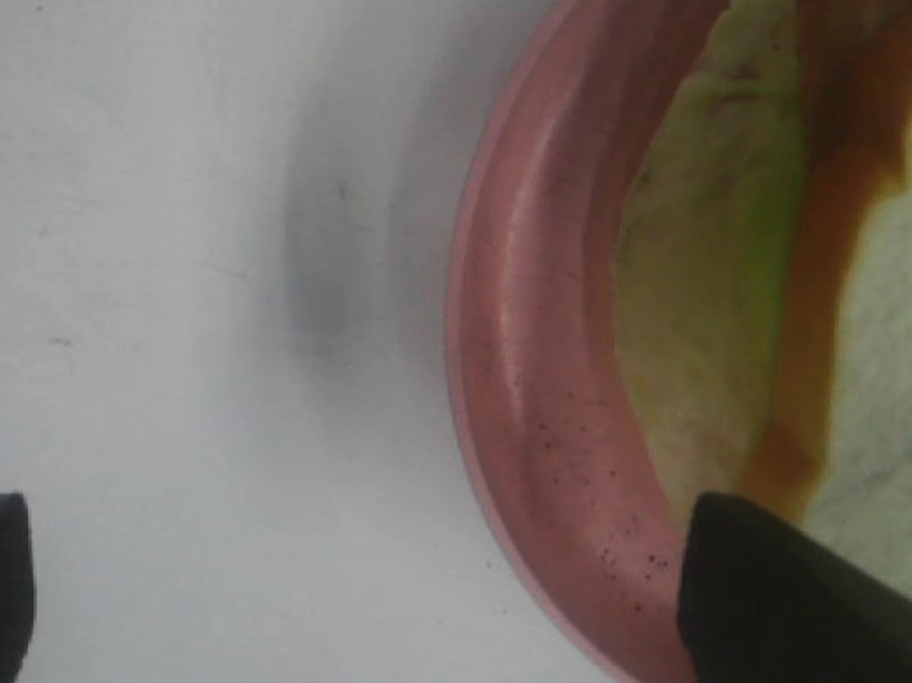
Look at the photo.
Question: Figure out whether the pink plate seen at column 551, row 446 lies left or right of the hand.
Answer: right

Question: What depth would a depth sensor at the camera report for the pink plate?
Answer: 20.3 cm

